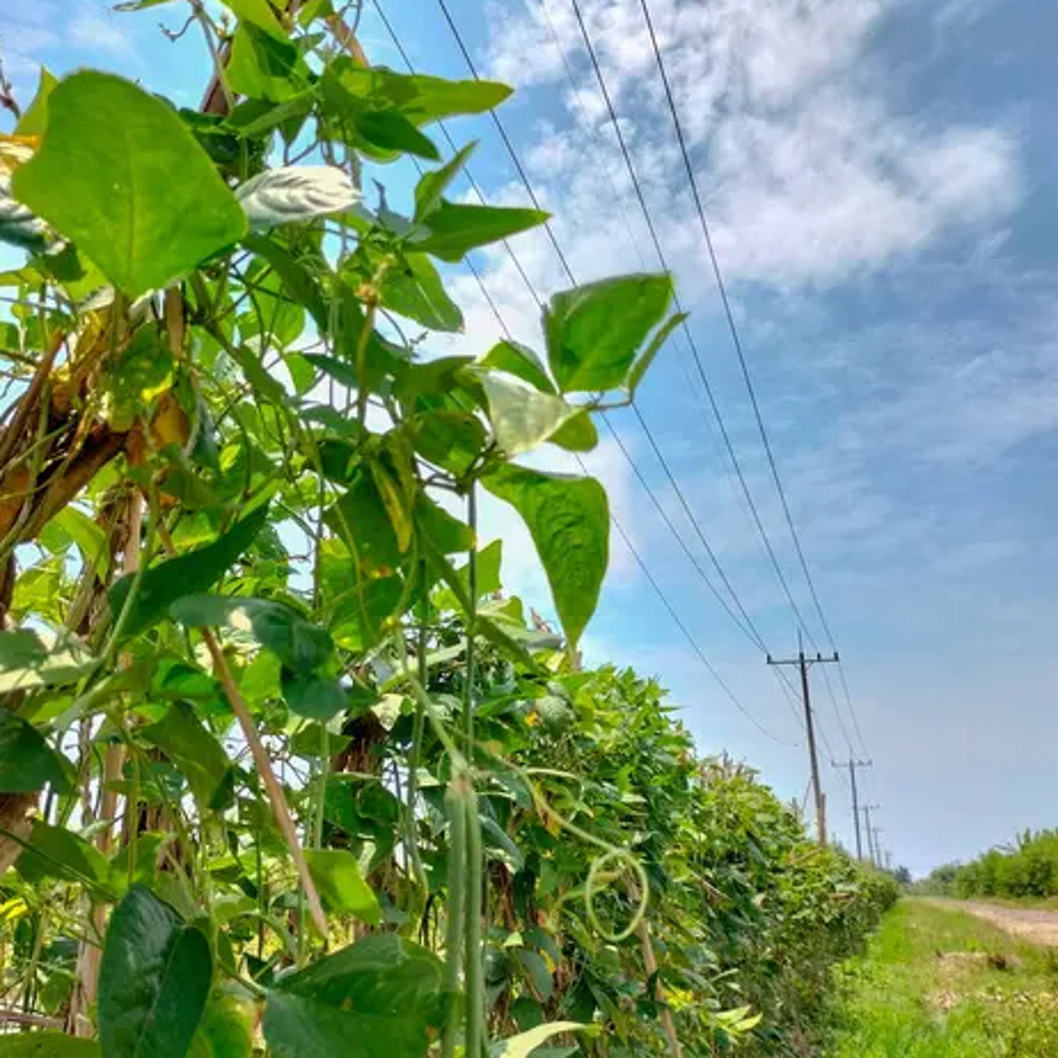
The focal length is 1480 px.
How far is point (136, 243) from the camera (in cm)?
64.7
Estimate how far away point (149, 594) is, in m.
0.745
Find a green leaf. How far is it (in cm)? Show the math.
Pixel: (129, 184)
Edges: (49, 99), (202, 262)
Apparent span = sqrt((202 - 49)^2 + (262 - 99)^2) = 224 px
Physical span: about 9.4 cm
Depth = focal length * physical span / apparent span = 1480 * 9.4 / 224 = 62.1 cm
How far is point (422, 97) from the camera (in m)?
0.860
